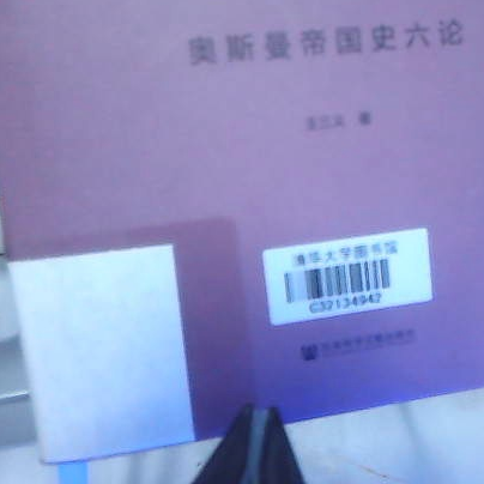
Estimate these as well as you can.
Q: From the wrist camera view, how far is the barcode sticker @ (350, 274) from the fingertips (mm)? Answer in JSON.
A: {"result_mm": 41}
